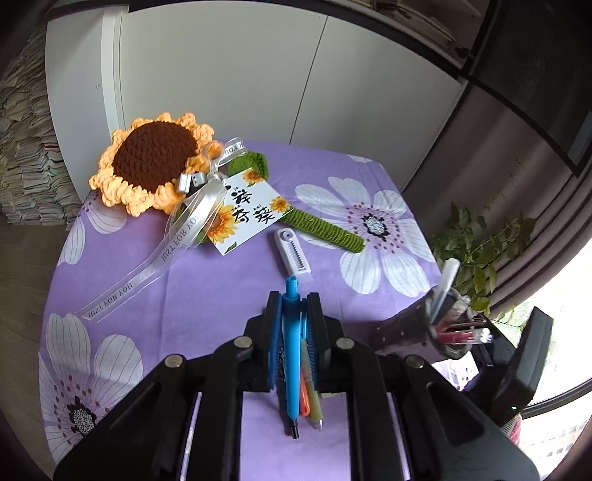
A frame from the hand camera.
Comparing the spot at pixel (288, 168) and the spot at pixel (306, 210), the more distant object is the spot at pixel (288, 168).
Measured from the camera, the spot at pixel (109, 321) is 6.6 in away.
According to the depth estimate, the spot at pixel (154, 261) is 8.8 in from the camera.
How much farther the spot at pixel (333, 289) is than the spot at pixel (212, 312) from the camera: 2.1 in.
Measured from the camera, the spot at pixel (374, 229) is 13.8 in away.
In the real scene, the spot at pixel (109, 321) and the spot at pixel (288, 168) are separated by 14.1 in, point to point.
